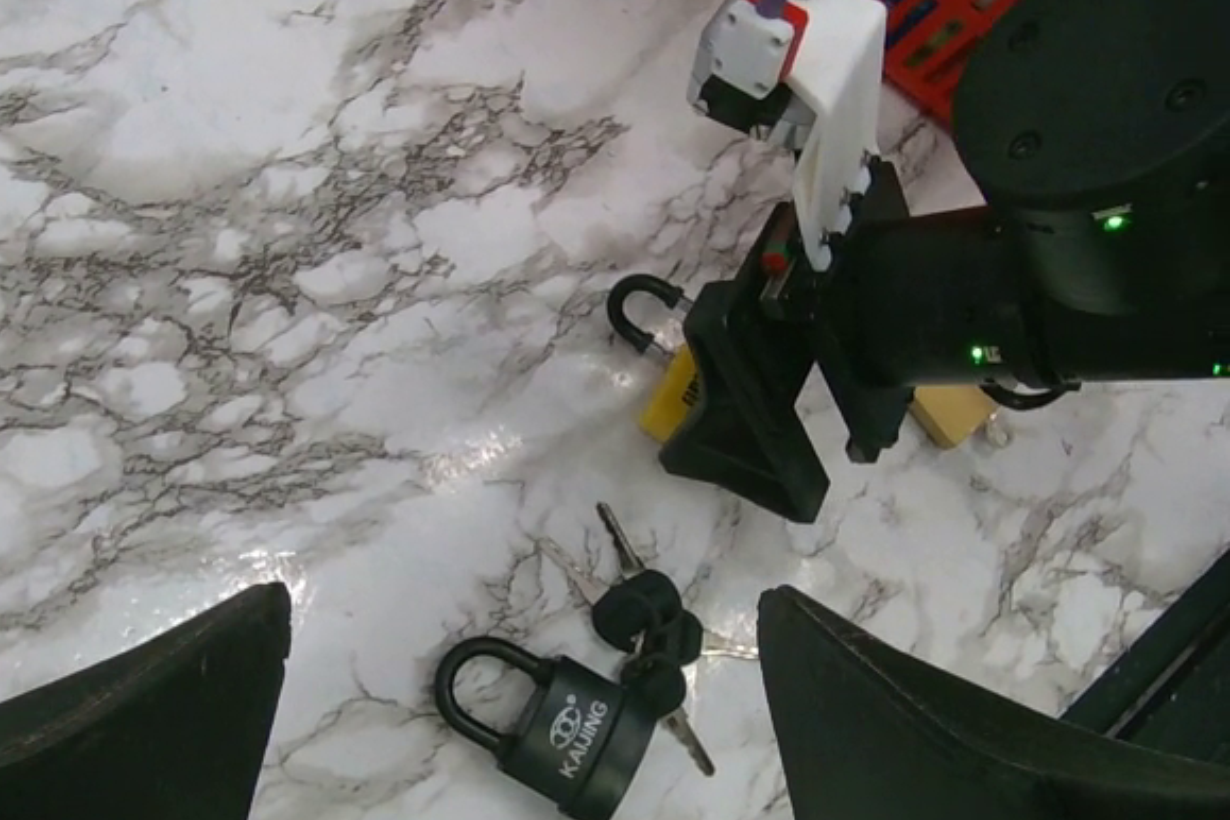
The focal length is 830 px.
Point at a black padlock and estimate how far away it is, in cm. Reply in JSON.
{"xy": [576, 746], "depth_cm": 32.8}
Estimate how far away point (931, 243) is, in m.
0.255
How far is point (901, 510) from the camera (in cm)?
42.5
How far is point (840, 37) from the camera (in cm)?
22.9
